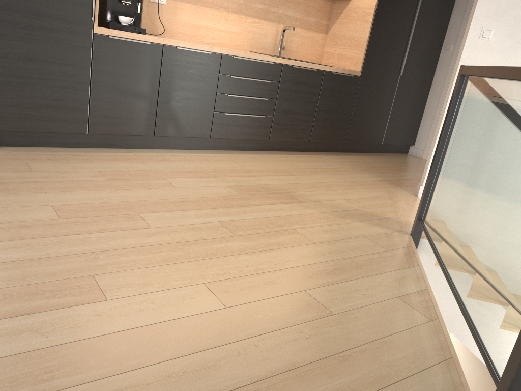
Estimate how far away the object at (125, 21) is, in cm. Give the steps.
Edge pixels: (117, 18), (133, 21)
Physical size ≈ 11.4 cm
Apparent size = √((133 − 117)² + (21 − 18)²) = 16 px
Focal length ≈ 450 px
Distance from the camera = focal length × physical size / apparent size = 450 × 11.4 / 16 = 320.6 cm
